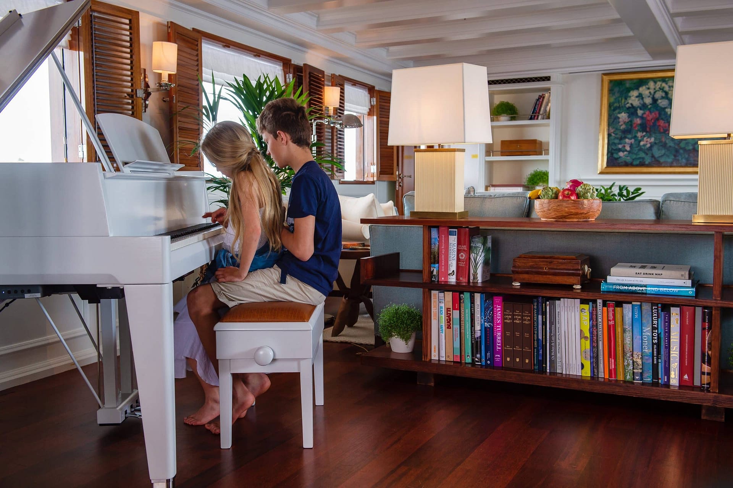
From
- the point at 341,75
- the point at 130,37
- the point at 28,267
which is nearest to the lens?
the point at 28,267

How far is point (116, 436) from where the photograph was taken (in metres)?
2.37

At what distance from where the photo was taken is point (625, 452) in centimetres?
219

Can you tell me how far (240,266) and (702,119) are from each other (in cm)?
186

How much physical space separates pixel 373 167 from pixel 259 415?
4937mm

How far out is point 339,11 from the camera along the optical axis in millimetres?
5637

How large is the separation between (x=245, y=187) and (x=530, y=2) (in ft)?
12.3

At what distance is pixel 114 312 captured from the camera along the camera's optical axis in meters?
2.46

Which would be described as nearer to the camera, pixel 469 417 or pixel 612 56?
pixel 469 417

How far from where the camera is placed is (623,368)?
265 cm

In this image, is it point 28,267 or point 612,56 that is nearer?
point 28,267

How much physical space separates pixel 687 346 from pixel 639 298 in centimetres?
27

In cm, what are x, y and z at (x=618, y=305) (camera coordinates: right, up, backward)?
(106, -26, -268)

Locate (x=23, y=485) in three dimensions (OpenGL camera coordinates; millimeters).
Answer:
(-1050, -739, -1955)

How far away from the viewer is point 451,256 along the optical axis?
117 inches

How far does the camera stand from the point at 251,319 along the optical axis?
2.15 metres

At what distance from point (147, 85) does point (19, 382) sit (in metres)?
1.97

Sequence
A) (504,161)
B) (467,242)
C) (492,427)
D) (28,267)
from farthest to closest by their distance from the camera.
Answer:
(504,161) > (467,242) > (492,427) > (28,267)

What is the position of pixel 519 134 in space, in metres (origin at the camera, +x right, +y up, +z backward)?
(1.94, 1.38, -8.08)

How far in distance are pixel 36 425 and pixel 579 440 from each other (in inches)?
80.8

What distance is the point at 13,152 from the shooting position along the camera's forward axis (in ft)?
11.3

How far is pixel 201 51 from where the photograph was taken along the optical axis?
15.1ft

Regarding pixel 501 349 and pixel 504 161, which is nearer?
pixel 501 349
